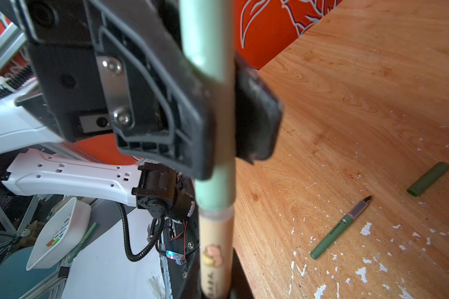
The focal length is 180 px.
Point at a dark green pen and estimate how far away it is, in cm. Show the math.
Location: (346, 221)
Endpoints: (312, 258), (369, 195)
Size in the image = √((369 - 312)² + (258 - 195)²) = 85 px
Physical size ≈ 12.3 cm
Distance = focal length × physical size / size in the image = 180 × 12.3 / 85 = 26.0 cm
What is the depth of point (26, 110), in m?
0.175
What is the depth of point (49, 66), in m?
0.077
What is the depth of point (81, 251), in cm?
58.7
